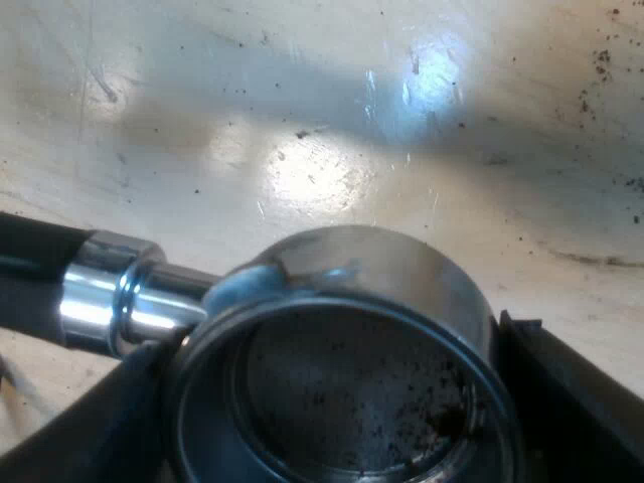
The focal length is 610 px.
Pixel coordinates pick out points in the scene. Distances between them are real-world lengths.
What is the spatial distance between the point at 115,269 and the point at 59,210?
18.1cm

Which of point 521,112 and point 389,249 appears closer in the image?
point 389,249

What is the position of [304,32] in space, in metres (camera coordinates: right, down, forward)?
(-0.010, -0.082, 0.229)

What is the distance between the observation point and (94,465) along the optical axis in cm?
7.6

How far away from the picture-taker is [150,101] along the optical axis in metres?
0.25

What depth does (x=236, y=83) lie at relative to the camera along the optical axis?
242 millimetres

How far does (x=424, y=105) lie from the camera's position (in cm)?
22.6

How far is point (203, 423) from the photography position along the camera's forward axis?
0.367ft

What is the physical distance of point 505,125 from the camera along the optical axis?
0.22 m

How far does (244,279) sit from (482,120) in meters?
0.15

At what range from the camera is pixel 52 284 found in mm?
120

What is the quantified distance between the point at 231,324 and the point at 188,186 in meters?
0.17

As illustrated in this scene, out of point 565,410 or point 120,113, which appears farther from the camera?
point 120,113

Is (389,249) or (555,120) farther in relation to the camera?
(555,120)

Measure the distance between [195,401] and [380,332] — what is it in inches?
1.42

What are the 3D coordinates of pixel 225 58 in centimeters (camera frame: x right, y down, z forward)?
(-4.1, -7.5, 24.0)

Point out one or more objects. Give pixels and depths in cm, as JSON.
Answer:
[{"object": "basket", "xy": [352, 332], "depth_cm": 11.8}]

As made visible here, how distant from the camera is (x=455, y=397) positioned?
118 millimetres
